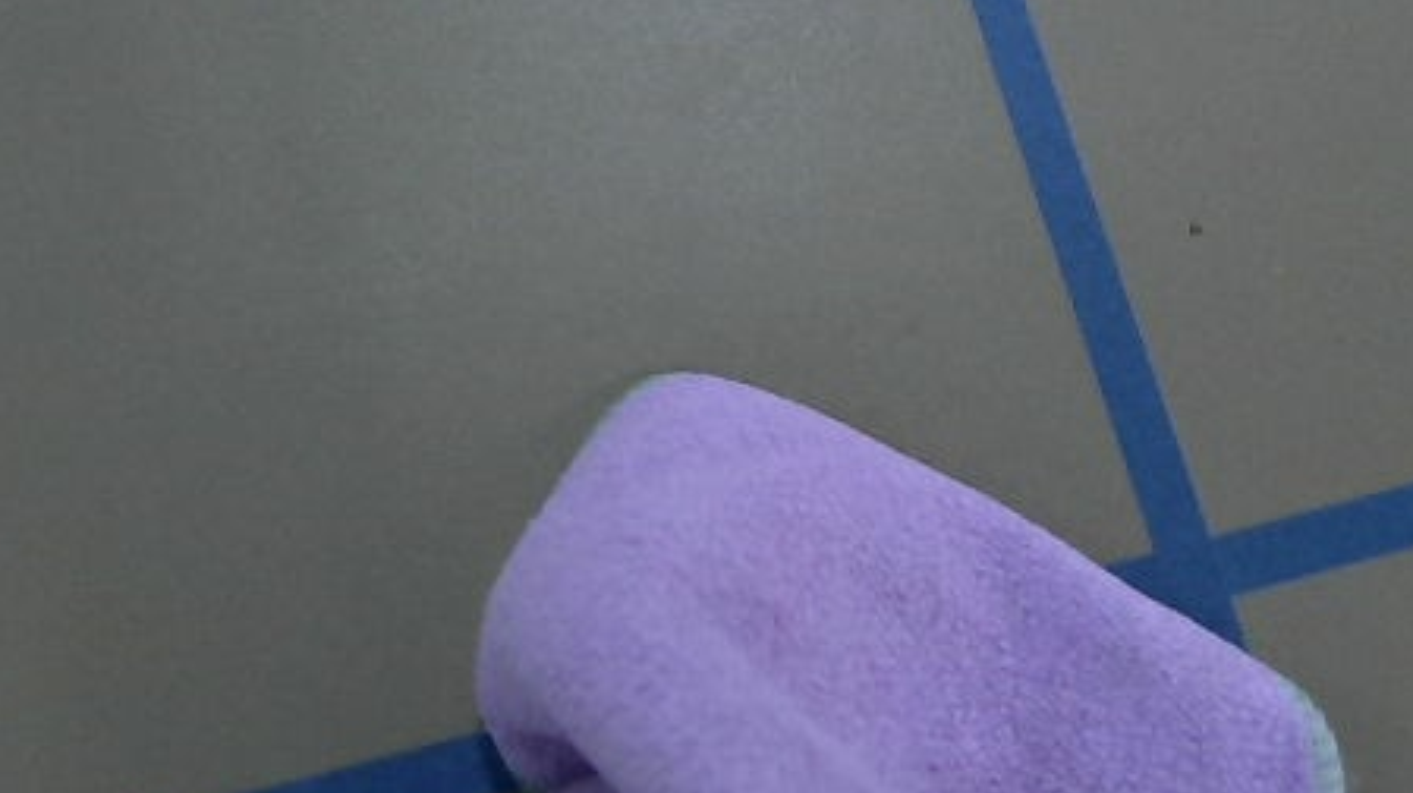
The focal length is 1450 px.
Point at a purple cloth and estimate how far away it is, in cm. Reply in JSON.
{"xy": [794, 687], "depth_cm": 19.9}
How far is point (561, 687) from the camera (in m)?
0.192
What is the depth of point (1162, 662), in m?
0.221
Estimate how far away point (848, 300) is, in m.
0.257
